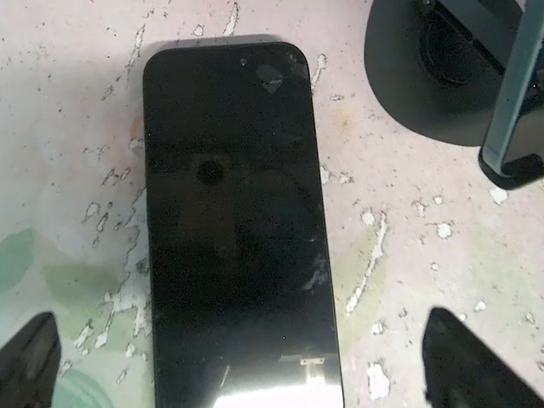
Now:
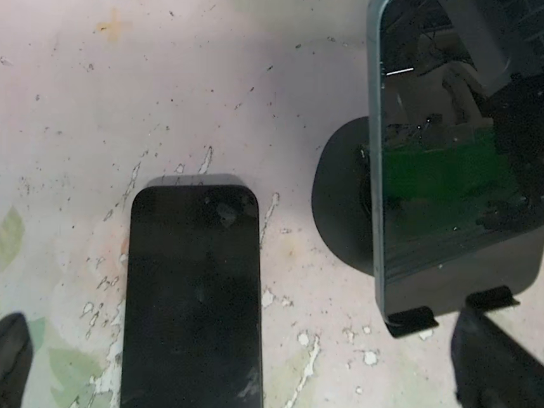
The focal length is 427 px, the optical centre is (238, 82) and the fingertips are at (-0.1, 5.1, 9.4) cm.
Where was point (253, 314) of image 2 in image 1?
[316, 195]
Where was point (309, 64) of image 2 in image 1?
out of view
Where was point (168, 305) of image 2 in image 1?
[205, 197]
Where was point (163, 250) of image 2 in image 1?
[192, 130]
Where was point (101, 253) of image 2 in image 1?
[103, 140]
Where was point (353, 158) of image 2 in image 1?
[409, 10]
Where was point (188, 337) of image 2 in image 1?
[235, 231]
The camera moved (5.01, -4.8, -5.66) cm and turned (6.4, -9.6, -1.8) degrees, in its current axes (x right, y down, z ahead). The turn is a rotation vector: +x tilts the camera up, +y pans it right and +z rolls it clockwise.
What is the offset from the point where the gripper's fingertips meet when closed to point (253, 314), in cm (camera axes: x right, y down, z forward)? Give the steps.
Same point in image 1: (316, 195)
Lens distortion: small
Without the rotation = (316, 195) rotated by (-6.4, 9.6, 1.8) degrees = (393, 258)
Disparity in x = 393 - 253 = 140 px
Pixels from centre = 393 - 238 = 155 px
Depth = (focal length * move right - pixels from centre * move ahead) / disparity = (427 * 5.01 - 155 * (-5.66)) / 140 = (2139.27 - (-877.3)) / 140 = 3016.57 / 140 = 21.5 cm
Right of the camera: about 0.8 cm
Down from the camera: about 10.8 cm
Offset = (right, down, depth) - fingertips = (0.8, 10.8, 21.5) - (-0.1, 5.1, 9.4) = (0.9, 5.7, 12.1) cm
If I closed now, would that point be between the fingertips? no
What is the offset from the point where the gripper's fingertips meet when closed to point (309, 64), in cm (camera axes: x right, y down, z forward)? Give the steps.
Same point in image 1: out of view, so can't triangulate
Depth: about 27.0 cm
Right of the camera = (x - centre x) * depth / focal length = (309 - 238) * 27.0 / 427 = 4.5 cm
Down from the camera = (y - centre y) * depth / focal length = (64 - 82) * 27.0 / 427 = -1.1 cm
Offset = (right, down, depth) - fingertips = (4.5, -1.1, 27.0) - (-0.1, 5.1, 9.4) = (4.6, -6.2, 17.6) cm
If I closed now, would that point be between the fingertips? no
